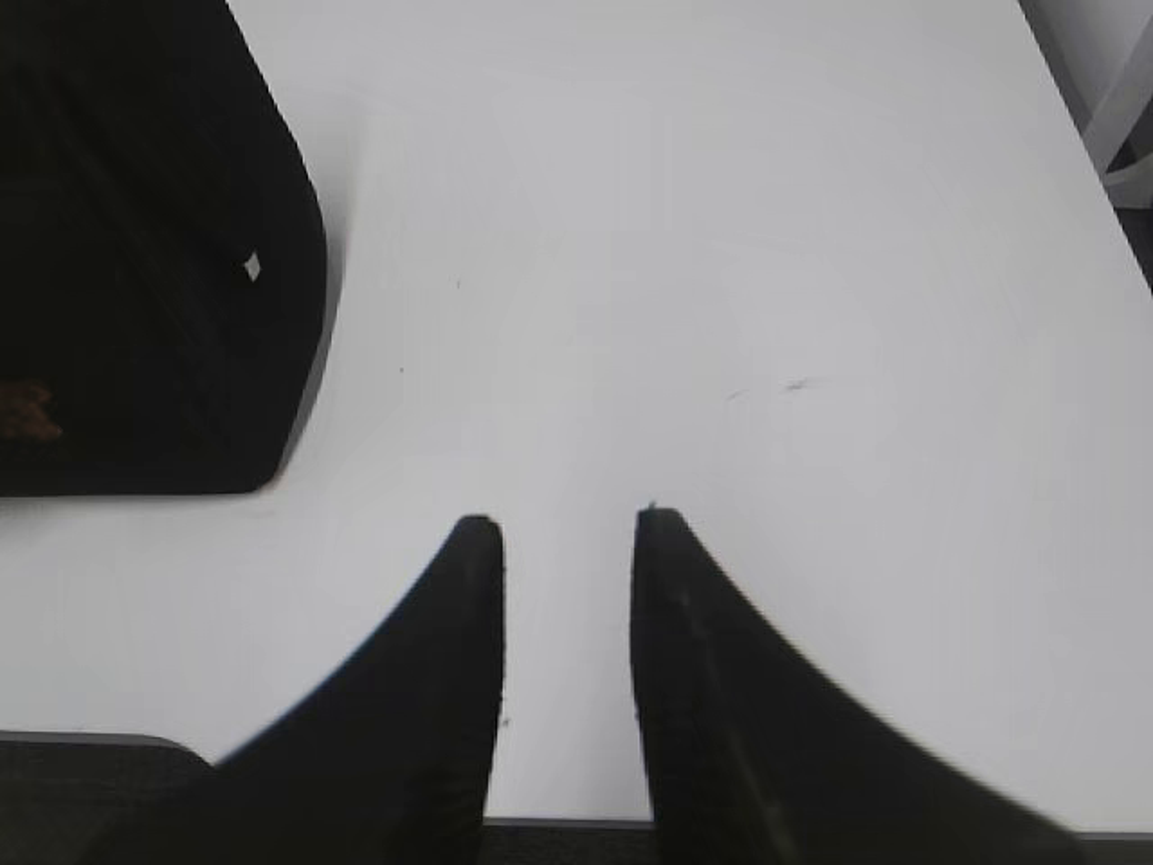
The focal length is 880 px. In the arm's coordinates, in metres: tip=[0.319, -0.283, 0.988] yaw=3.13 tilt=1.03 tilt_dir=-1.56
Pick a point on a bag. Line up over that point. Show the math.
Bag: at (154, 253)
Going straight down, the gripper lands at: (585, 831)
Gap right in the image ≈ -0.135 m
Gap up in the image ≈ 0.157 m
Image right, in the arm's axes = (cos(yaw), sin(yaw)) = (cos(3.13), sin(3.13)) = (-1.000, 0.012)
Image up, in the arm's axes = (-sin(yaw), cos(yaw)) = (-0.012, -1.000)
Move = gap right × image right + gap up × image up = -0.135 × (-1.000, 0.012) + 0.157 × (-0.012, -1.000) = (0.133, -0.159) m
New position = tip + move = (0.319, -0.283) + (0.133, -0.159) = (0.452, -0.442) m
Distance to move = √(0.133² + (-0.159)²) = 0.207 m
Lined up to begin with (within 0.02 m)? 0.207 ≥ 0.02, so no
